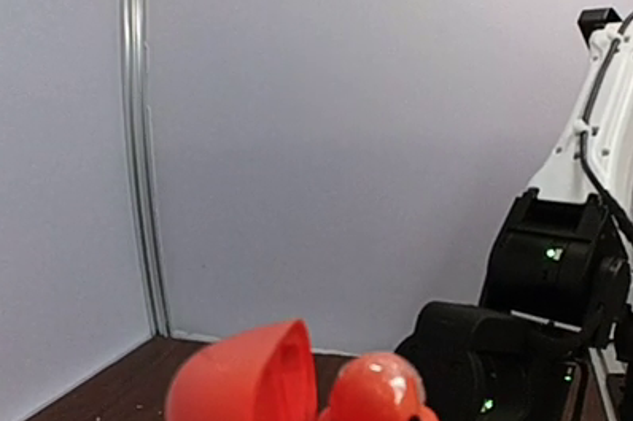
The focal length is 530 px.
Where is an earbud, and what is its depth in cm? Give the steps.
Location: (376, 402)
Edges: (330, 400), (423, 400)
Size in the image = 423 − 330 = 93 px
Physical size ≈ 1.4 cm
Distance = focal length × physical size ÷ size in the image = 530 × 1.4 ÷ 93 = 8.0 cm
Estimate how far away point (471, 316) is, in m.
0.24
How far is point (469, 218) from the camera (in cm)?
76.1
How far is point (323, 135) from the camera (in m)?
0.80
